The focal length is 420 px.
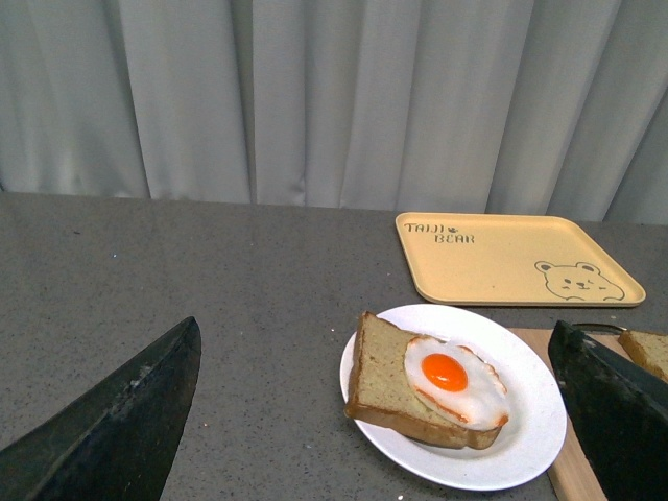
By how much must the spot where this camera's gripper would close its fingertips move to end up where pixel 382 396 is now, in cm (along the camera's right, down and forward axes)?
(3.2, 10.0, 25.3)

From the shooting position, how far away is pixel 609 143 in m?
0.68

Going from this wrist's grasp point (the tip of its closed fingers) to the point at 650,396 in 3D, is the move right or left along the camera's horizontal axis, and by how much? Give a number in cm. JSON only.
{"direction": "right", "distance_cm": 4.5}

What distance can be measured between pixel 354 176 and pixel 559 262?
34.5cm

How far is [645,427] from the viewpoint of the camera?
71 millimetres

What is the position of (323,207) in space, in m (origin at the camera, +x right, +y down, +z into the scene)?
(-0.018, -0.088, 0.742)

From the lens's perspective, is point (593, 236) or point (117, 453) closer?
point (117, 453)

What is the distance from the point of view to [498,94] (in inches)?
24.16

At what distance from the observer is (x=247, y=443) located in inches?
13.83

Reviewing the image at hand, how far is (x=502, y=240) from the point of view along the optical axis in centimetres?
67.4

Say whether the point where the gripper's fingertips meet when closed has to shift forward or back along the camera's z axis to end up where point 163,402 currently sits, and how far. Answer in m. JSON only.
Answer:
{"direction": "back", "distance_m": 0.022}

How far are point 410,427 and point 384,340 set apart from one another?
84 millimetres

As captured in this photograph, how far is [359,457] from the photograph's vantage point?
34.4 centimetres

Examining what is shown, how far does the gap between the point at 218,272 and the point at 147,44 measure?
34.1 cm

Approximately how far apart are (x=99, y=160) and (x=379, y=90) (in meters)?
0.47

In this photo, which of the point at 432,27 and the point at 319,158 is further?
the point at 319,158

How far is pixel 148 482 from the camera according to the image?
0.254ft

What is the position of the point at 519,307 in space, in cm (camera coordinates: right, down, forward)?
(23.9, 6.5, 53.3)

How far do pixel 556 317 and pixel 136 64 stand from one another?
2.207 feet

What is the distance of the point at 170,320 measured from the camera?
0.47 m

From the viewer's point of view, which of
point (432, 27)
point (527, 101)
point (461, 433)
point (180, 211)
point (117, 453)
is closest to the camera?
point (117, 453)

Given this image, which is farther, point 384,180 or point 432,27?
point 384,180

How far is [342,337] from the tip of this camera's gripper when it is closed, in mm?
368

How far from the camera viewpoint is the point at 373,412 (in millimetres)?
345

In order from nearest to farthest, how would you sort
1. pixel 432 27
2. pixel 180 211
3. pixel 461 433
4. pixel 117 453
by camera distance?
pixel 117 453, pixel 461 433, pixel 432 27, pixel 180 211

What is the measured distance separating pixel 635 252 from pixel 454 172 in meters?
0.32

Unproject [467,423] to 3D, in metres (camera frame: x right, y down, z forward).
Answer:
(0.112, 0.140, 0.349)
